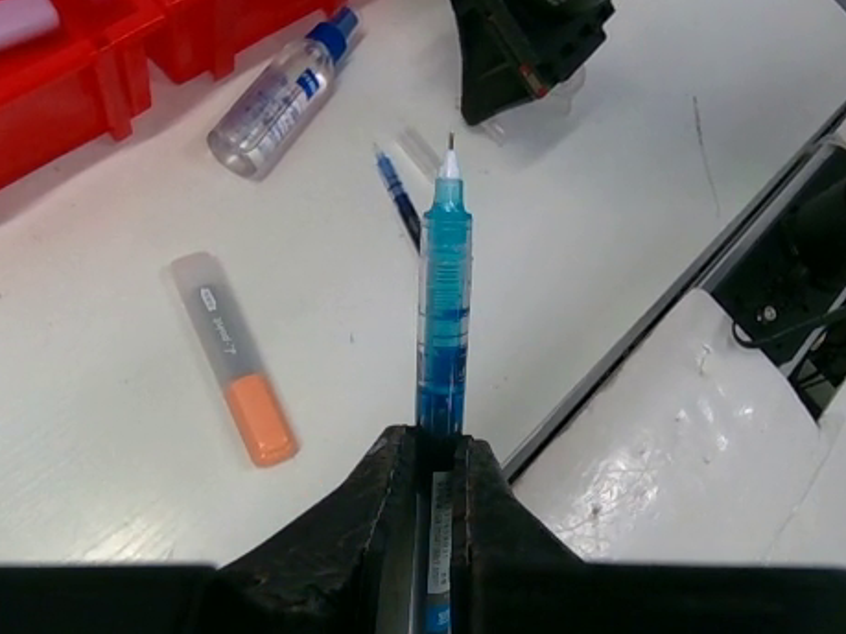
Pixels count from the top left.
Measure how far the blue pen near [443, 343] and the orange highlighter near [235, 384] are from each other. -> Roughly 25 cm in a straight line.
Let me know the length of the orange highlighter. -> close to 12 cm
Give me the range from the camera to the blue pen. -> It's about 14 cm away.
Check whether the width of the orange highlighter is under 1 cm. (Y/N) -> N
